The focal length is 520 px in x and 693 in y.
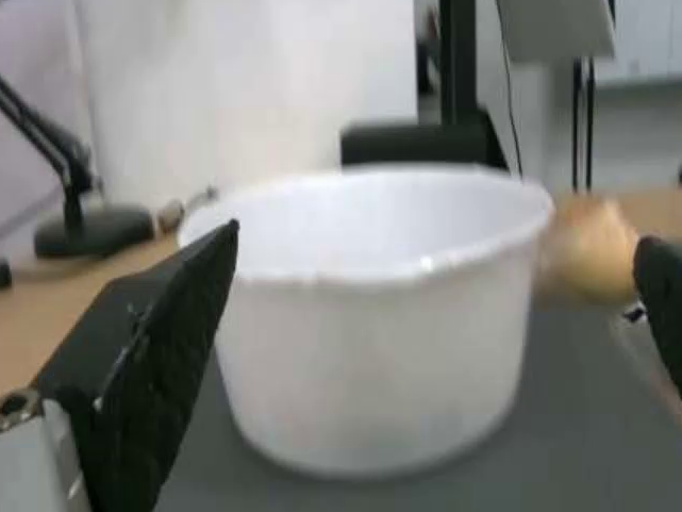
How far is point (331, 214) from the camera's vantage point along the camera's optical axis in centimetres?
40.9

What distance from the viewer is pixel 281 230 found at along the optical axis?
392 millimetres

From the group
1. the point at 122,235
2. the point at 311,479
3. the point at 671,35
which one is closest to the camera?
the point at 311,479

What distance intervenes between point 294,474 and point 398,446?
59 mm

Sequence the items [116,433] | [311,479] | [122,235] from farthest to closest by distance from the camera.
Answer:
[122,235] → [311,479] → [116,433]

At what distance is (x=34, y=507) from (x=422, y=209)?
0.351 m

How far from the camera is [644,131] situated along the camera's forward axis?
259.5 cm

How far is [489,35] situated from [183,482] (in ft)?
8.630

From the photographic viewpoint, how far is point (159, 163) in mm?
871

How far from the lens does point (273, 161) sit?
0.842 meters

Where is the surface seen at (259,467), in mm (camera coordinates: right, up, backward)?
(-43, -86, -283)

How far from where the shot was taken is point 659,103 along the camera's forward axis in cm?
255.2

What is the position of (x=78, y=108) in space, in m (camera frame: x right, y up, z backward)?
(-0.401, 0.171, -0.835)

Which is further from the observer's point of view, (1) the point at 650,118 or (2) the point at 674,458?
(1) the point at 650,118

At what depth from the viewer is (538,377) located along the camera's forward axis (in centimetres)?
31.8

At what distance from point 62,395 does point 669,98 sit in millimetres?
3094

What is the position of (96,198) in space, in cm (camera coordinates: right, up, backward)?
(-39.0, 6.9, -87.1)

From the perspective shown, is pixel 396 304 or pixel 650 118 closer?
pixel 396 304

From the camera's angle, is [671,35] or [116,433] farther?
[671,35]

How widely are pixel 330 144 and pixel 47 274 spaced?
405mm

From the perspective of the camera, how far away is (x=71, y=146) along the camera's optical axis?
2.309 ft

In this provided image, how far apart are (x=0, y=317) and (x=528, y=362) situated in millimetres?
479

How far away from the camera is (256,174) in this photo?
850 mm
